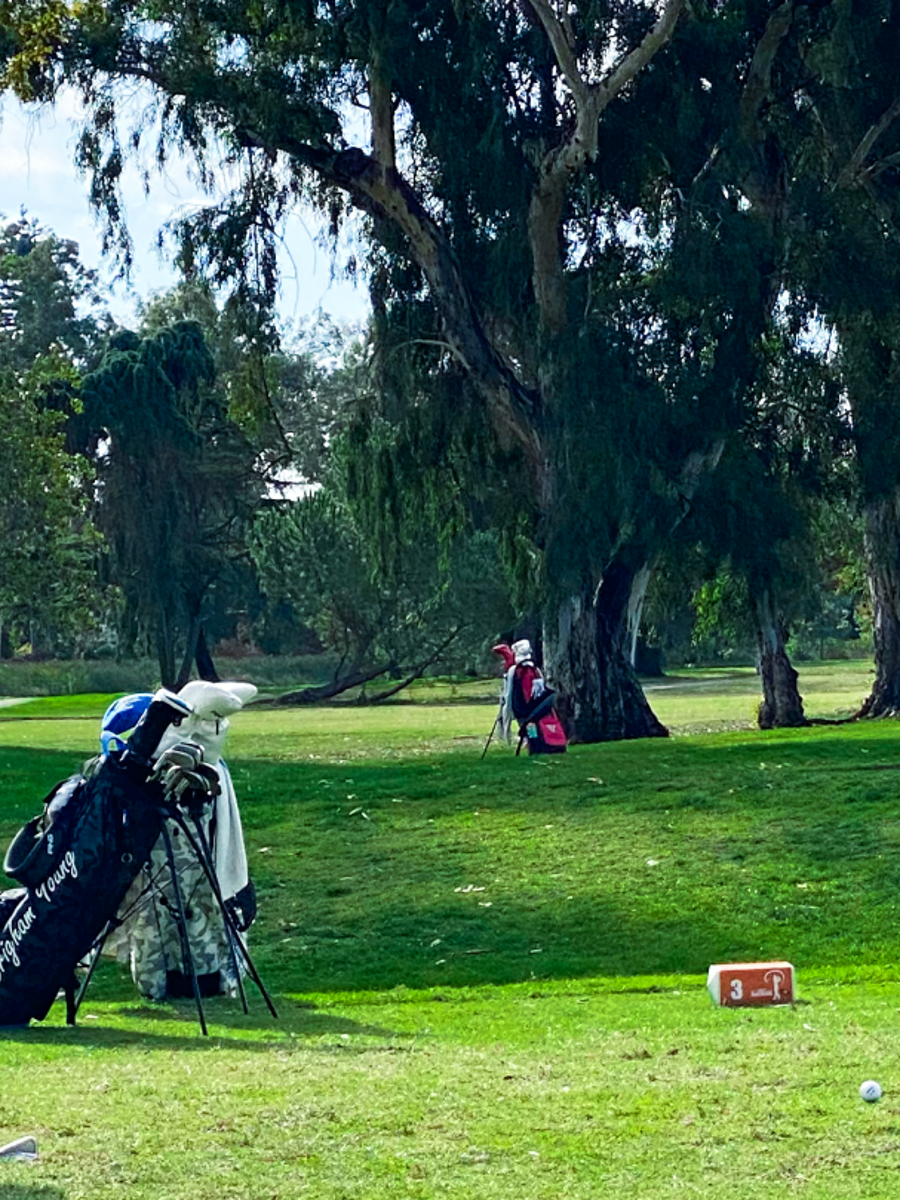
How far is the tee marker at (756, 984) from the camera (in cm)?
1004.7
